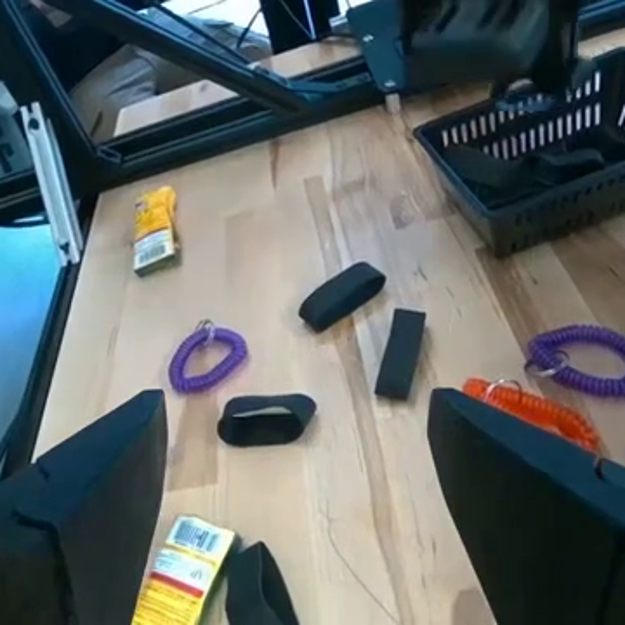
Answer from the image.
**Question:** Do you know how far the fingertips are from the orange coil? Reply in plain English.
**Answer:** It's 8.5 in.

